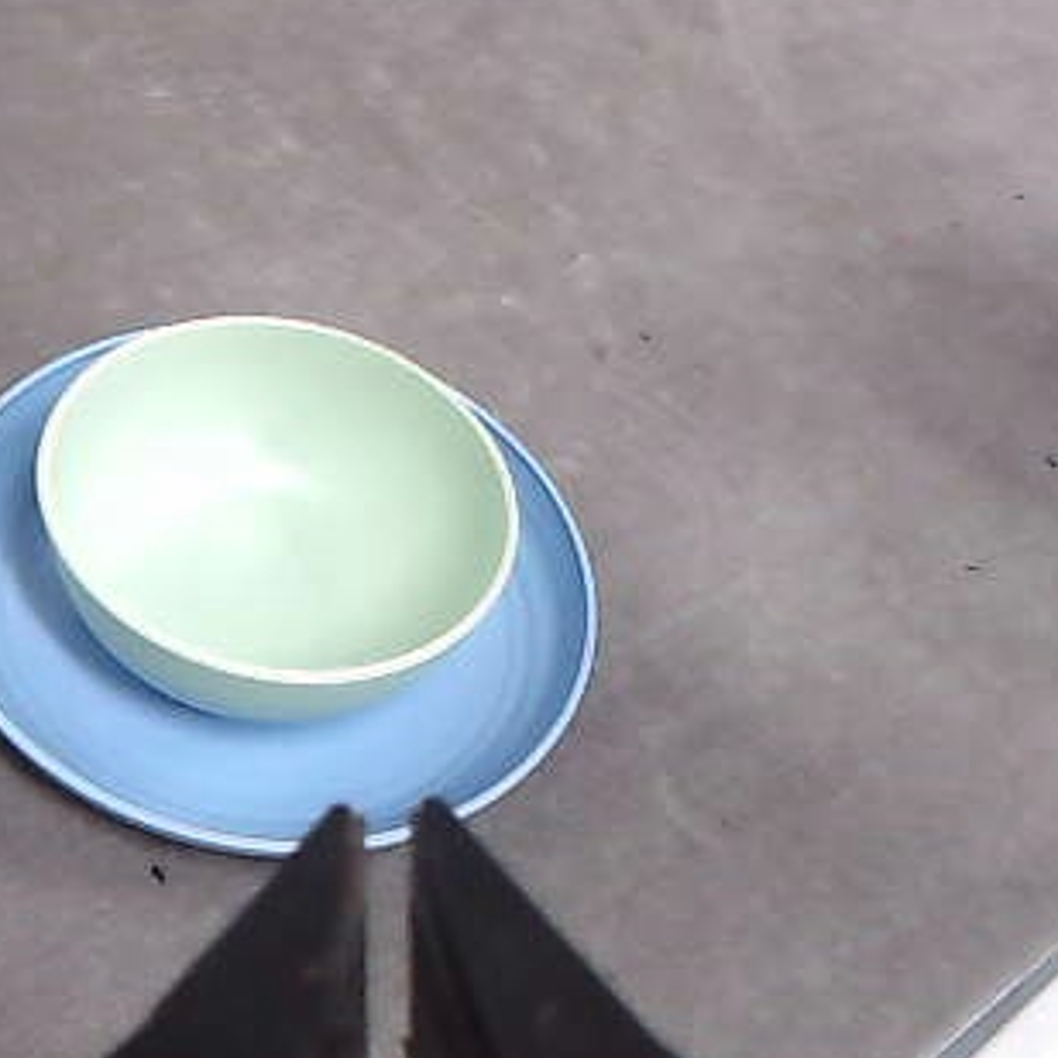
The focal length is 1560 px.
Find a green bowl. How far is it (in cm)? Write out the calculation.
Pixel: (276, 506)
Edges: (67, 580), (488, 440)
Span in the image = √((488 − 67)² + (580 − 440)²) = 444 px
Real span ≈ 13.7 cm
Distance from the camera = focal length × real span ÷ span in the image = 1560 × 13.7 ÷ 444 = 48.1 cm
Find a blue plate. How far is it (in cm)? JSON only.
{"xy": [238, 784], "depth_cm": 43.2}
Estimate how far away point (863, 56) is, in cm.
80.1
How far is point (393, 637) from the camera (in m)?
0.460
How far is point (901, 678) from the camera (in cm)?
51.5
